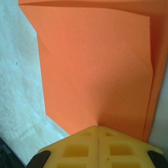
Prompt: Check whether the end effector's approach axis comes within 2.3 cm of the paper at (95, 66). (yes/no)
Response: No.

